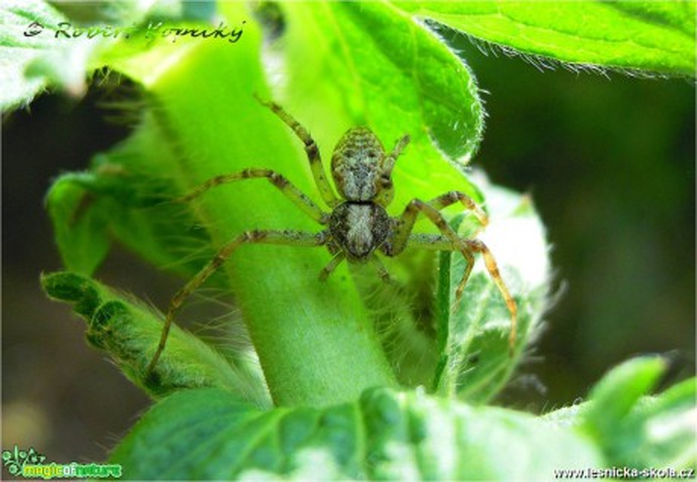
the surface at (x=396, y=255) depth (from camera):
6.1 cm
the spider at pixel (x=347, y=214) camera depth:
6.2 cm
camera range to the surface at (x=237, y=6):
5.6 cm
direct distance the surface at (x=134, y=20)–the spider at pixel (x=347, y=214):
1.7 cm
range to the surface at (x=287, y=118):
5.8 cm
